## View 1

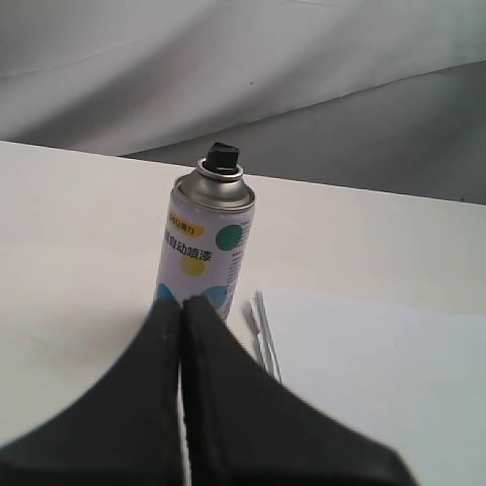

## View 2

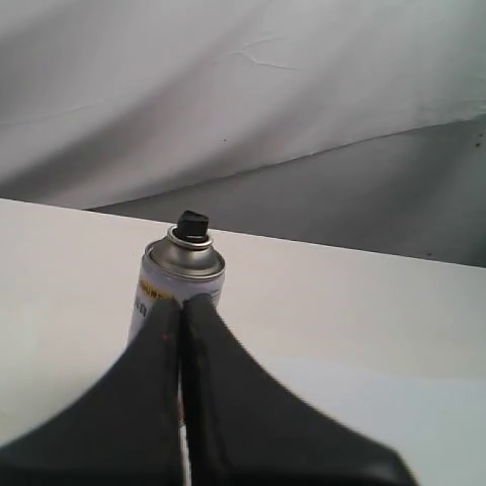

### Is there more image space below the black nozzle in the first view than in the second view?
yes

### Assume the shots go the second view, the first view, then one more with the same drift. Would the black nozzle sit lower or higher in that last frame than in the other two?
higher

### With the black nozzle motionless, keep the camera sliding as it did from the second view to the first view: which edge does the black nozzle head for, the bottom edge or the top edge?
the top edge

